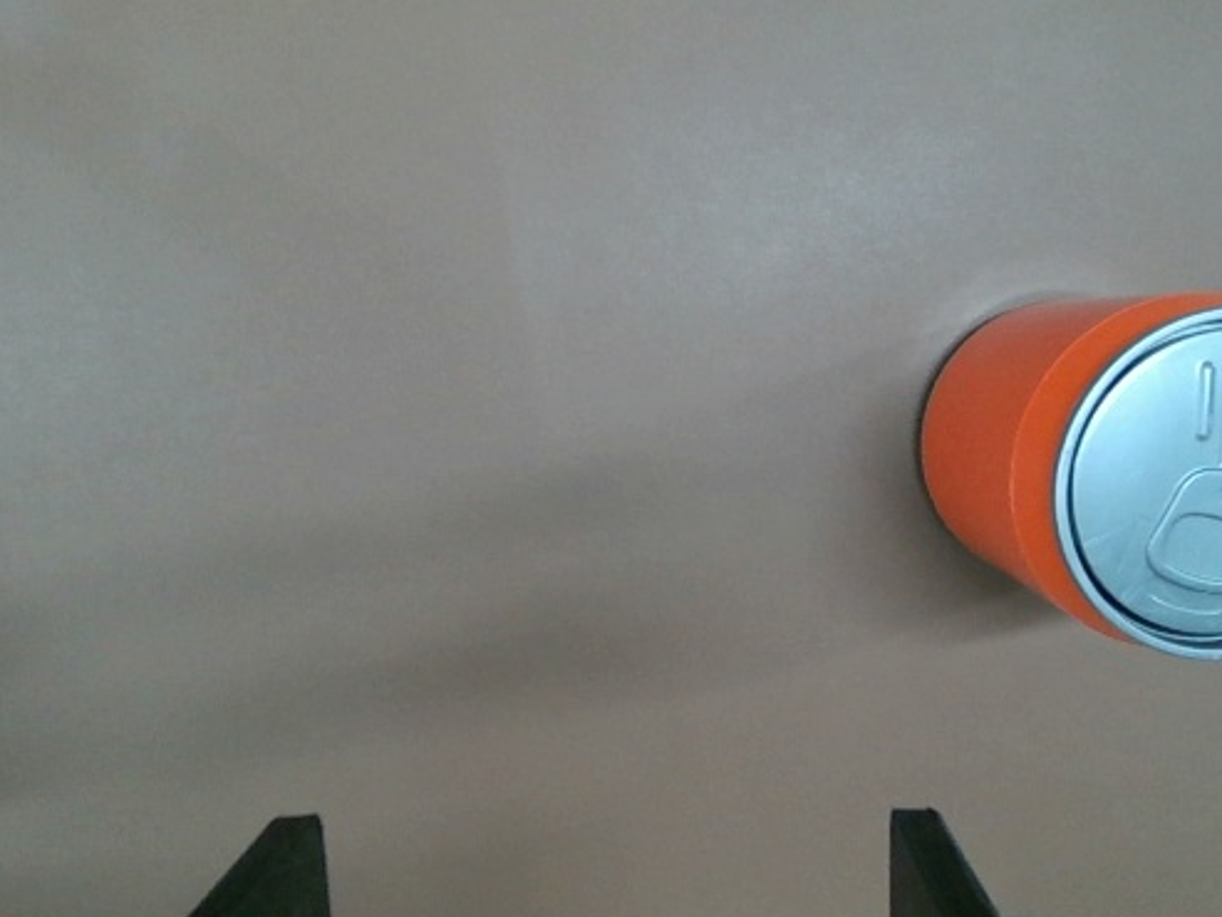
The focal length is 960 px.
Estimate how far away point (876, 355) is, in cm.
63.2
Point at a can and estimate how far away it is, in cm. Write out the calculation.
Position in the image: (1181, 462)
Edges: (1113, 636), (1211, 293)
Size in the image = sqrt((1211 - 1113)^2 + (636 - 293)^2) = 357 px
Real size ≈ 16.5 cm
Distance from the camera = focal length * real size / size in the image = 960 * 16.5 / 357 = 44.4 cm
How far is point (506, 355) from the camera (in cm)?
63.0
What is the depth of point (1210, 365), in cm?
42.9
